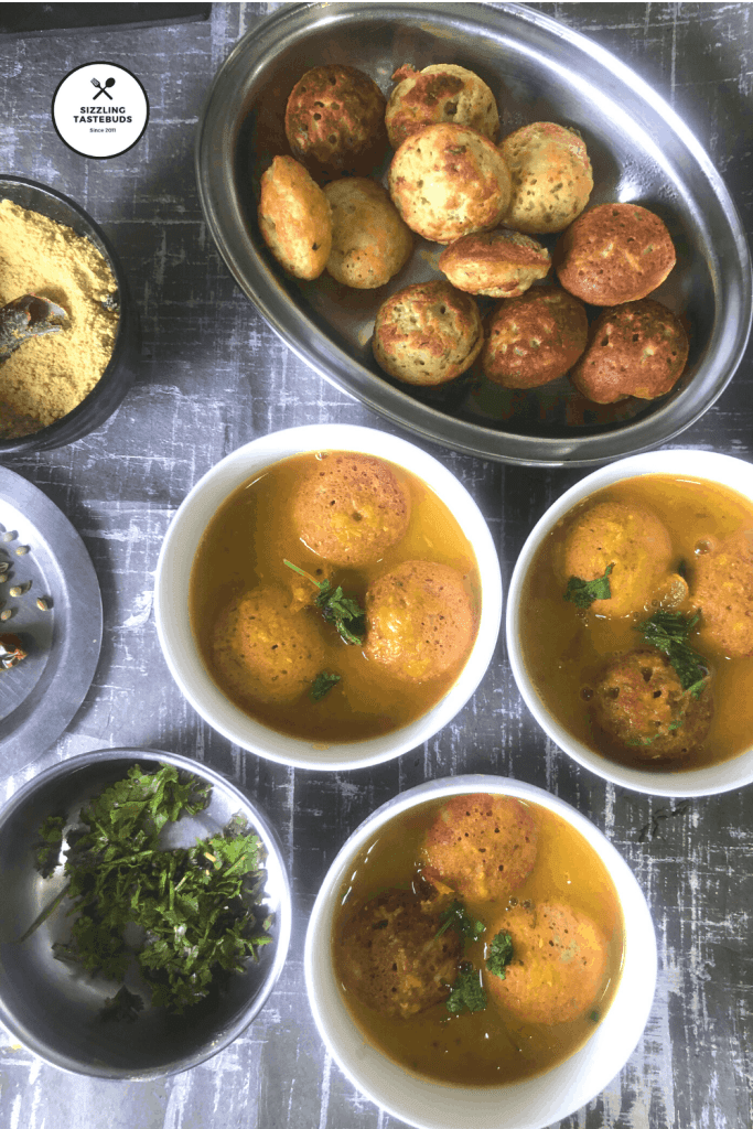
- nearer the camera? pixel (151,727) or the white ceramic bowl at (182,572)
Reply in plain English.
- Checking pixel (151,727) against the white ceramic bowl at (182,572), the one with less depth is the white ceramic bowl at (182,572).
- depth of the fried lentil dumpling at (397,954)
(Unit: cm) Reply in plain English.
- The camera sees the fried lentil dumpling at (397,954) at a depth of 31.9 cm.
- What distance separates pixel (236,206) from the camera? (Unit: cm) Reply in plain English.
- The scene depth at pixel (236,206) is 33.4 cm.
- Check: pixel (256,361) nearer than 60 cm to camera? Reply YES or NO.
- YES
- Estimate the true distance between the fried lentil dumpling at (397,954) and the white ceramic bowl at (182,572). (Unit: cm) Reply in plain English.
- The fried lentil dumpling at (397,954) and the white ceramic bowl at (182,572) sit about 15.7 cm from each other.
- For this image, determine the depth of pixel (691,867). (Unit: cm) Reply in plain English.
- Pixel (691,867) has a depth from the camera of 36.2 cm.
